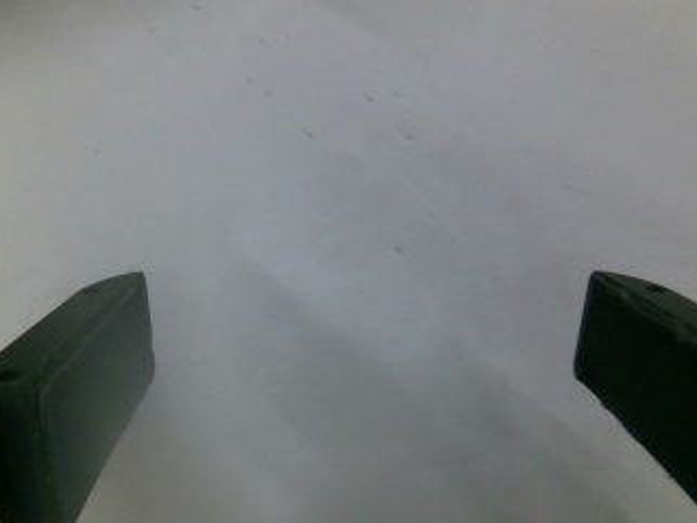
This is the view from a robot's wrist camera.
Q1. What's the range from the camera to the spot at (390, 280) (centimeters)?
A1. 15 cm, roughly.

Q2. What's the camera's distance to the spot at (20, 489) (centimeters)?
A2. Roughly 6 cm.

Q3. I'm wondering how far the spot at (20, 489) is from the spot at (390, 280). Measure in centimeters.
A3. Close to 11 cm.

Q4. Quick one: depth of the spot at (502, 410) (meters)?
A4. 0.13 m, roughly.

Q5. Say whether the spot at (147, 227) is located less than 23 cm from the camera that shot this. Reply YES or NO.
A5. YES

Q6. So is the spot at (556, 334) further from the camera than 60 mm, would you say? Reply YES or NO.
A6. YES

